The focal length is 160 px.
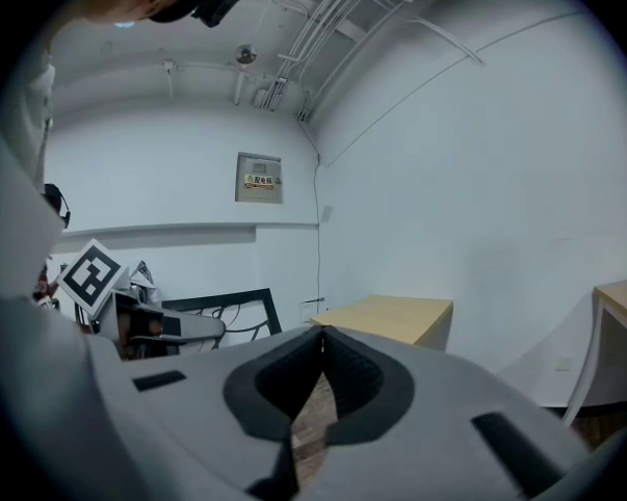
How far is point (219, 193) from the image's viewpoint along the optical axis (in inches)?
48.71

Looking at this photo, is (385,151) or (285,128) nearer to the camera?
(385,151)

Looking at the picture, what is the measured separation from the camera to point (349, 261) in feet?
4.604

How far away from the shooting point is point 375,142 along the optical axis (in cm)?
103.9

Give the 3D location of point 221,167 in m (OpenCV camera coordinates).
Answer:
(-0.860, -0.767, 1.263)

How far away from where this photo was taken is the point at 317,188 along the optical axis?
1.648 metres

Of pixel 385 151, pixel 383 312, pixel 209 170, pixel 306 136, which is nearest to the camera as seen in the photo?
pixel 383 312

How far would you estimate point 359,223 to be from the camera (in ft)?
4.203

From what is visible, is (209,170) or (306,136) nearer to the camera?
(209,170)

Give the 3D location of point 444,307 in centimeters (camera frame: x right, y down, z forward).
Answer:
(64.5, 28.3, 60.7)

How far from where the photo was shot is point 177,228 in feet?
3.762

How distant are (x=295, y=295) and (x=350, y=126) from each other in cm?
172.2

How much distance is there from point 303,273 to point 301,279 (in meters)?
0.055

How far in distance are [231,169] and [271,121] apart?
871mm

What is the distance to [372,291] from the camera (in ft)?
3.880

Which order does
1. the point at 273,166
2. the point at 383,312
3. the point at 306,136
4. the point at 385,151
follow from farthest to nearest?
1. the point at 306,136
2. the point at 273,166
3. the point at 385,151
4. the point at 383,312

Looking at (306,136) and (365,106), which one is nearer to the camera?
(365,106)

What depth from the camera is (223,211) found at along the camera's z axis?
4.039 feet

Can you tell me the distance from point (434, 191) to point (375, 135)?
68.0 cm

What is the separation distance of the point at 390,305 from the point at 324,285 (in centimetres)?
86.7

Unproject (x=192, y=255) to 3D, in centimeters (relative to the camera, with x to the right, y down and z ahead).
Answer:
(-104.6, 4.0, 118.7)

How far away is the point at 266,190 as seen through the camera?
146.9 cm

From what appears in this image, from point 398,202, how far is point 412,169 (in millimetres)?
229
